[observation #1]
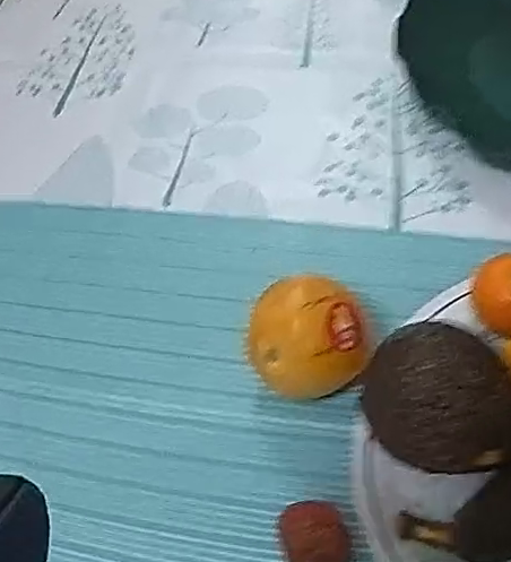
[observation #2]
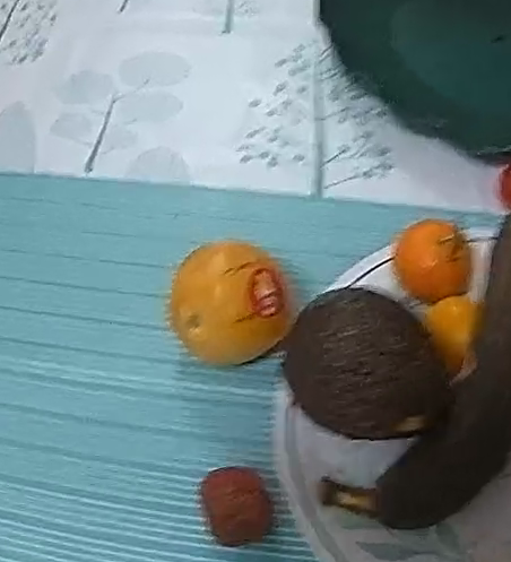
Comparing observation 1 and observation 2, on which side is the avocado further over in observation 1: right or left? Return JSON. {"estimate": "right"}
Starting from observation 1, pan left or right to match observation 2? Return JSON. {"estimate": "right"}
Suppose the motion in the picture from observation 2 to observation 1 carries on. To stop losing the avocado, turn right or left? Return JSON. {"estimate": "right"}
